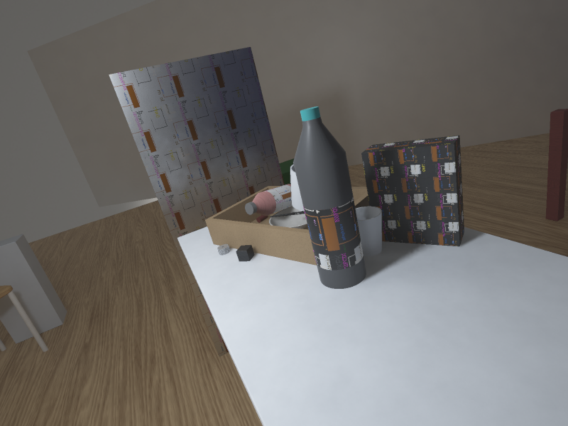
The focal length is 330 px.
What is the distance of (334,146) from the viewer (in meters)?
0.516

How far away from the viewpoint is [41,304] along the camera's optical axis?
217.0 centimetres

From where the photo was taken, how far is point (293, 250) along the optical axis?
0.710m

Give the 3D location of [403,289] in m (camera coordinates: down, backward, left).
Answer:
(0.127, -0.547, -0.199)

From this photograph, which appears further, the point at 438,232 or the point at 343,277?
the point at 438,232

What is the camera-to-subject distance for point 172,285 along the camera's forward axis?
7.876ft

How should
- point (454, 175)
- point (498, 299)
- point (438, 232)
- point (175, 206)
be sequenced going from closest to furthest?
point (498, 299)
point (454, 175)
point (438, 232)
point (175, 206)

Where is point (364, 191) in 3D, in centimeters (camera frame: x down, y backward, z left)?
(-5.4, -82.6, -20.2)

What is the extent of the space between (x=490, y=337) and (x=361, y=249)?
228 millimetres

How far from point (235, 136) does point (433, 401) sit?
122.2cm

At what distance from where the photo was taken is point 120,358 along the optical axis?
1.777 meters

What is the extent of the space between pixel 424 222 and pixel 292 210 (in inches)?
14.57

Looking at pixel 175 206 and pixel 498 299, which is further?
pixel 175 206

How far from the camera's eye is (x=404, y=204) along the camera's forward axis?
64.8 cm

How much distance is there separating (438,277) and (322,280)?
196 millimetres

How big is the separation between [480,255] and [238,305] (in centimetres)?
44.5

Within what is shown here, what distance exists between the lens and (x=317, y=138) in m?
0.511

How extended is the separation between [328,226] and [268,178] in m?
0.986

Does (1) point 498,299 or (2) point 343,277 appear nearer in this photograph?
(1) point 498,299

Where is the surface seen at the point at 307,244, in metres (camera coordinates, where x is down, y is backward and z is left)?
(0.065, -0.675, -0.047)

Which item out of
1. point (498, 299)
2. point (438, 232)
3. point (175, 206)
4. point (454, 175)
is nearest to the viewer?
point (498, 299)

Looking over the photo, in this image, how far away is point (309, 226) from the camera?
0.575 m

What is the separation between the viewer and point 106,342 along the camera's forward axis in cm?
193.9
